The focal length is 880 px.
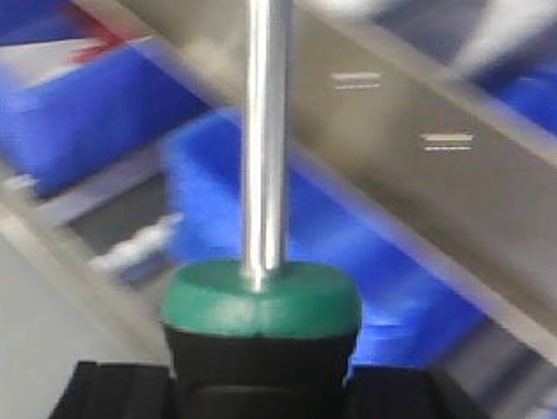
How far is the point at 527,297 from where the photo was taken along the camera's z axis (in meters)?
0.40

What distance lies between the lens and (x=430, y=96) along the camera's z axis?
391 millimetres

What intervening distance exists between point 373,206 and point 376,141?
0.136 feet

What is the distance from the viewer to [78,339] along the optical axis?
129.3 centimetres

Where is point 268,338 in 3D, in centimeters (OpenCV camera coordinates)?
(-0.1, 1.6, 10.9)

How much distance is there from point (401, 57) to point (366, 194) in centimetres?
7.5

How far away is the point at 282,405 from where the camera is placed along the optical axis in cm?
11.0

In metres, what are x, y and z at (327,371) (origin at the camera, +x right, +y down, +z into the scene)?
(0.006, 0.021, 0.111)

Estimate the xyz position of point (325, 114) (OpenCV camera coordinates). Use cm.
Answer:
(2.4, -4.8, 44.3)

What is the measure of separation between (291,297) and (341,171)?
346 mm

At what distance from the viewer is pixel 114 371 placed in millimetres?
116

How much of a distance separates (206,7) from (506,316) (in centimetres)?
22.7

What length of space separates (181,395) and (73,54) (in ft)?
4.63

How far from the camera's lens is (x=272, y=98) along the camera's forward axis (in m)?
0.12

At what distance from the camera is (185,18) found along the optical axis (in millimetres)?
498

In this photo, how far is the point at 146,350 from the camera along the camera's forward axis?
128.9 cm

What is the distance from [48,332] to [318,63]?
934 millimetres

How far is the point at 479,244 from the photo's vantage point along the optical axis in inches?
16.05
